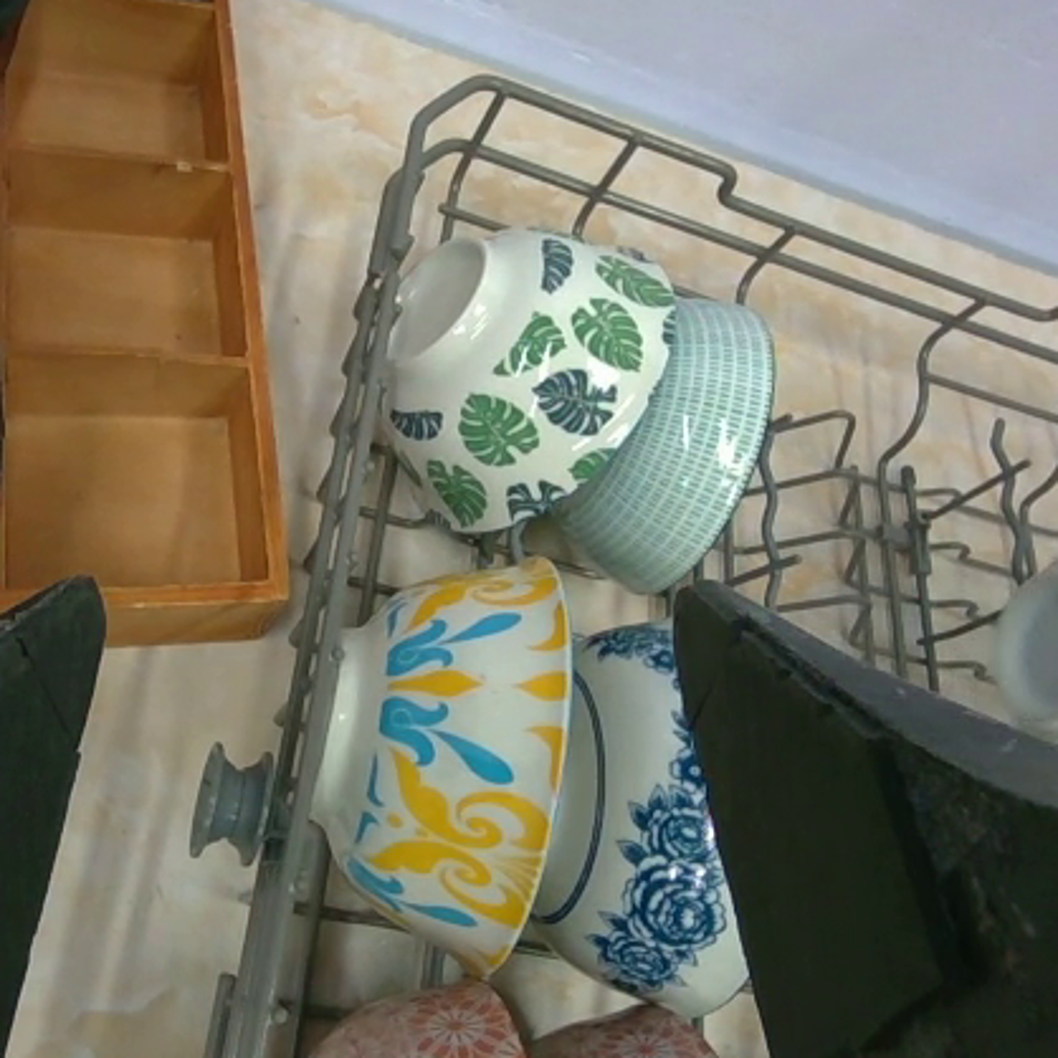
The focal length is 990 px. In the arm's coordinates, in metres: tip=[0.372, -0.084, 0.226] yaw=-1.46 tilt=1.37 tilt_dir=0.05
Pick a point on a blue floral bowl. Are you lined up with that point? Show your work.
Blue floral bowl: at (631, 907)
Going straight down, the gripper lands at: (243, 772)
Error right in the picture ≈ 0.102 m
Error up in the picture ≈ -0.030 m
Picture right, in the arm's axes = (cos(yaw), sin(yaw)) = (cos(-1.46), sin(-1.46)) = (0.111, -0.994)
Picture up, in the arm's axes = (-sin(yaw), cos(yaw)) = (0.994, 0.111)
Move = error right × picture right + error up × picture up = 0.102 × (0.111, -0.994) + (-0.030) × (0.994, 0.111) = (-0.018, -0.105) m
Target = tip + move = (0.372, -0.084) + (-0.018, -0.105) = (0.354, -0.189) m
Length of the move = √((-0.018)² + (-0.105)²) = 0.107 m
Lined up (within 0.02 m)? 0.107 ≥ 0.02, so no
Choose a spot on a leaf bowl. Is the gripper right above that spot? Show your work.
Leaf bowl: at (530, 332)
Going straight down, the gripper lands at: (243, 772)
Error right in the picture ≈ 0.073 m
Error up in the picture ≈ 0.132 m
Picture right, in the arm's axes = (cos(yaw), sin(yaw)) = (cos(-1.46), sin(-1.46)) = (0.111, -0.994)
Picture up, in the arm's axes = (-sin(yaw), cos(yaw)) = (0.994, 0.111)
Move = error right × picture right + error up × picture up = 0.073 × (0.111, -0.994) + 0.132 × (0.994, 0.111) = (0.139, -0.058) m
Target = tip + move = (0.372, -0.084) + (0.139, -0.058) = (0.511, -0.142) m
Length of the move = √(0.139² + (-0.058)²) = 0.151 m
Lined up (within 0.02 m)? 0.151 ≥ 0.02, so no
